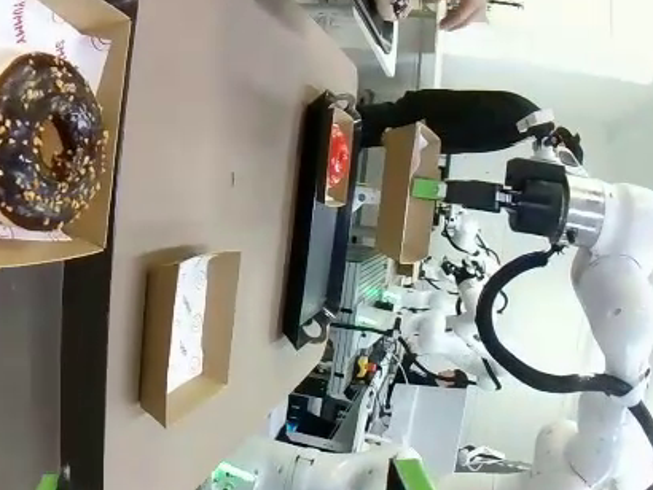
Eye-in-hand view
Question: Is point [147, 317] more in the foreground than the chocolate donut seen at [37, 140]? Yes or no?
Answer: No

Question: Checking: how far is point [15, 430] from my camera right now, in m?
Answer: 0.305 m from the camera.

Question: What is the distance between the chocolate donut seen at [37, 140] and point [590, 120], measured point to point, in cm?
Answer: I'd say 522.2 cm.

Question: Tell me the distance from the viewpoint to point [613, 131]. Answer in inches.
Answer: I'd estimate 184.2 in.

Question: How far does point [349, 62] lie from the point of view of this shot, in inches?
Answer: Estimated at 41.9 in.

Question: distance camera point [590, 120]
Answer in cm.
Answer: 471.4 cm.

